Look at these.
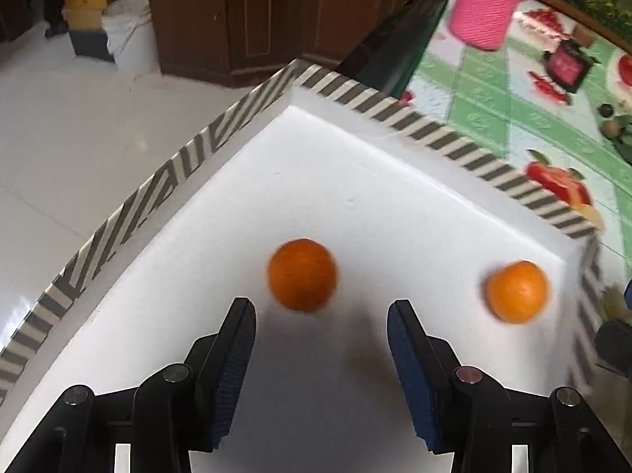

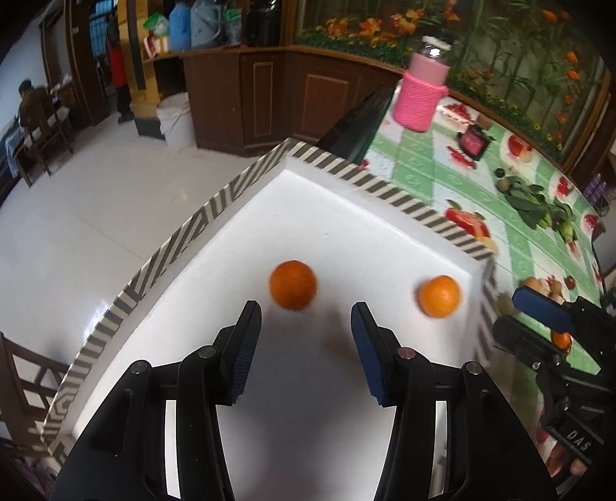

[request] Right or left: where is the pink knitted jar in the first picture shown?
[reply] right
